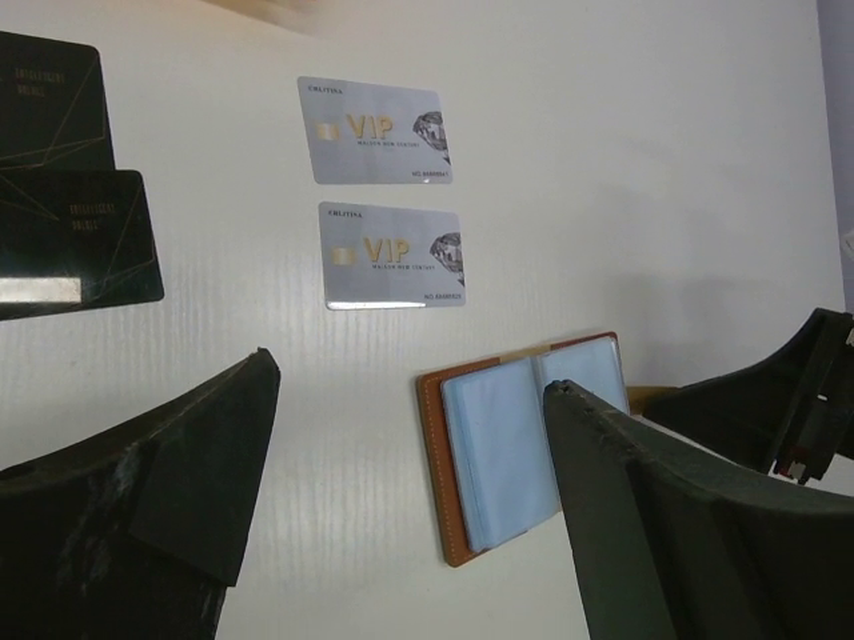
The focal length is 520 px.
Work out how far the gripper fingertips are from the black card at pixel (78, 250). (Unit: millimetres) 145 millimeters
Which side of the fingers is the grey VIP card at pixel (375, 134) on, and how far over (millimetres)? left by 23 millimeters
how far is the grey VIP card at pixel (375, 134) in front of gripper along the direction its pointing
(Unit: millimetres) 174 millimeters
